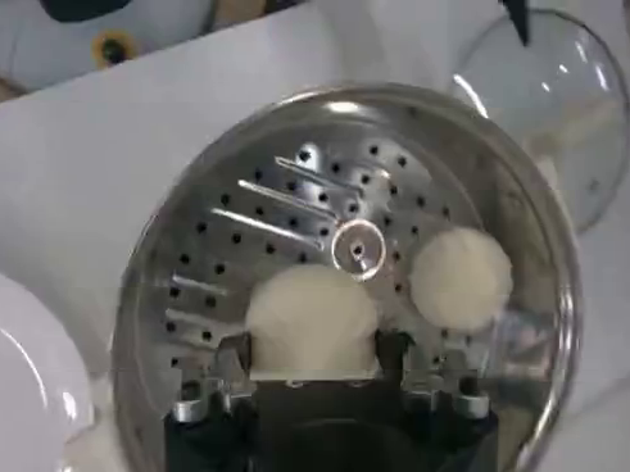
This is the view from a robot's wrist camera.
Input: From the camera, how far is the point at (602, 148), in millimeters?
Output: 582 mm
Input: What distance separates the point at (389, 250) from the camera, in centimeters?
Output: 31.9 cm
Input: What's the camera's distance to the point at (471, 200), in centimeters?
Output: 32.9 cm
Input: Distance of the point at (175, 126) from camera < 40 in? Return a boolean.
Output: True
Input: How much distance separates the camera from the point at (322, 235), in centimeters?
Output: 30.2 cm
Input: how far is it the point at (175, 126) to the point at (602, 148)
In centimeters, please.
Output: 55.6 cm
